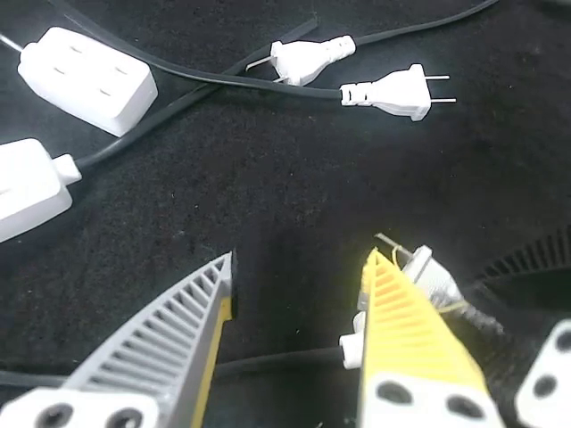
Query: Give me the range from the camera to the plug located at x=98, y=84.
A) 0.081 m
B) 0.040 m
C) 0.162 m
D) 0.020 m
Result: C)
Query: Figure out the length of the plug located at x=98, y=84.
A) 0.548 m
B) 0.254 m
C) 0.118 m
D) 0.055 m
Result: D)
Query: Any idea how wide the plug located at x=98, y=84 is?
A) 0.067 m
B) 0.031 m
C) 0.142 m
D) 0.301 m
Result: B)
